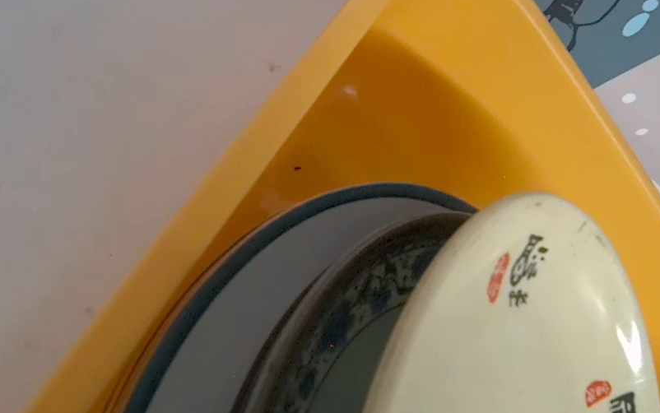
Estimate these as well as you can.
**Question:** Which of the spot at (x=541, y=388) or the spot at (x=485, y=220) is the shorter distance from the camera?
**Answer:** The spot at (x=485, y=220).

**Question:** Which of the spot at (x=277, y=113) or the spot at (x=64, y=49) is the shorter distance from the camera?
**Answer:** The spot at (x=277, y=113).

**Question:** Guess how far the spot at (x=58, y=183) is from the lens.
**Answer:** 15.4 cm.

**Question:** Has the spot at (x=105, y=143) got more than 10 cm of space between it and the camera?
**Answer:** Yes.

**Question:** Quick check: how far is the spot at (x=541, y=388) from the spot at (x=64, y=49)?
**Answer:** 16.3 cm.

